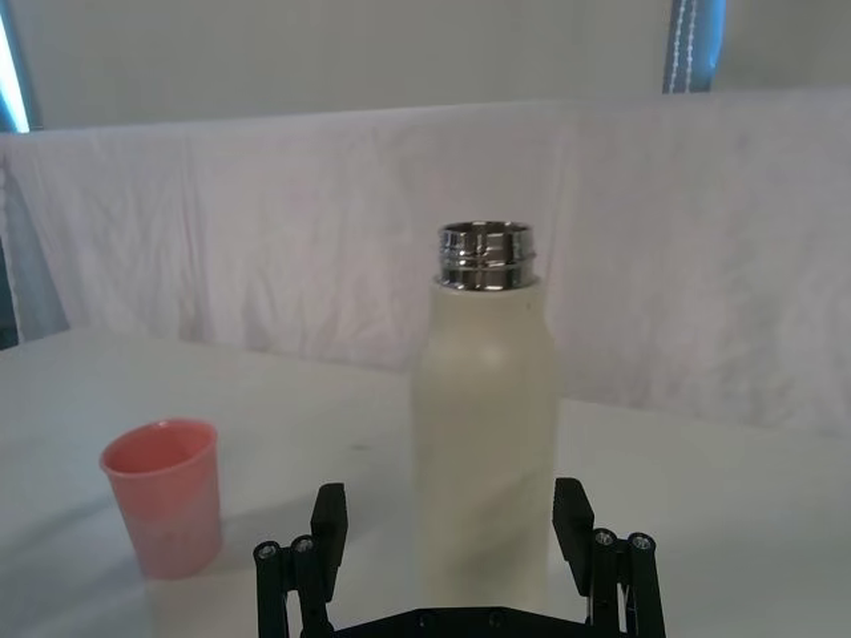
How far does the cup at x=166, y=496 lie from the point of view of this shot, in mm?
About 308 mm.
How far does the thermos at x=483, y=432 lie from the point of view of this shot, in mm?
About 207 mm.
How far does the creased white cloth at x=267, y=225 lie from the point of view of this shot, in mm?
About 724 mm.
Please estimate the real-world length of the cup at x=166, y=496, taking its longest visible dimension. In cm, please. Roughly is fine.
About 10 cm.
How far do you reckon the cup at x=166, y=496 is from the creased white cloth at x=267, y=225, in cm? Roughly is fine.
About 49 cm.
